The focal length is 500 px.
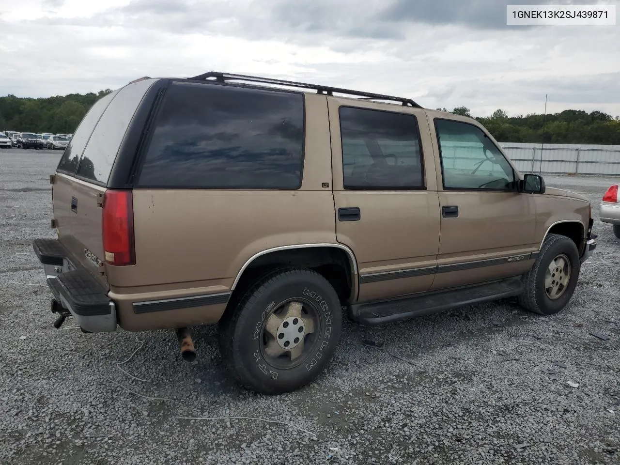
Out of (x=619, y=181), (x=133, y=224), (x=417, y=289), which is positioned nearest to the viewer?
(x=133, y=224)

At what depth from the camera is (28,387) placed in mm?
3330

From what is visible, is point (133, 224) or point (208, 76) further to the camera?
point (208, 76)

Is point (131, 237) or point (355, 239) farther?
point (355, 239)

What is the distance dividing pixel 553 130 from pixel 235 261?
28899mm

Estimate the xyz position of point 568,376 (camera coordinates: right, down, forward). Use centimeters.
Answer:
(194, 108, 376)

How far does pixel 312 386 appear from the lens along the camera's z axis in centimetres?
353

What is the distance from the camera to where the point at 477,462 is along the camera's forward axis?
2732mm

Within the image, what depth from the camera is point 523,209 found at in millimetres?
4613

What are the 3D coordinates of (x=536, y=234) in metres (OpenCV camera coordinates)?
(2.16, 0.02, 4.78)

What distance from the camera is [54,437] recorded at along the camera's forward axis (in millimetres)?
2816

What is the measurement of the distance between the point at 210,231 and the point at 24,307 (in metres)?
2.93

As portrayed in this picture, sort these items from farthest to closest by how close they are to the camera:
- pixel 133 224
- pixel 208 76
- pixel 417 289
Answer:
pixel 417 289
pixel 208 76
pixel 133 224

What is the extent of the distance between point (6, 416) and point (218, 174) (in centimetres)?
193

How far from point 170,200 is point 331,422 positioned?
1652 millimetres

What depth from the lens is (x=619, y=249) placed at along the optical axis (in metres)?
8.58

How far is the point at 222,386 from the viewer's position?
3463mm

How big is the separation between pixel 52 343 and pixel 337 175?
2.66 meters

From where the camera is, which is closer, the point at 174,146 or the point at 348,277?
the point at 174,146

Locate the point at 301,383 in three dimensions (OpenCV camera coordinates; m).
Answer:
(-0.06, 1.04, 3.43)

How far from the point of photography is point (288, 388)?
3.38 metres

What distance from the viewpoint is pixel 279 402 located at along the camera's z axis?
3301mm

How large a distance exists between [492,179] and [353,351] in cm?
196
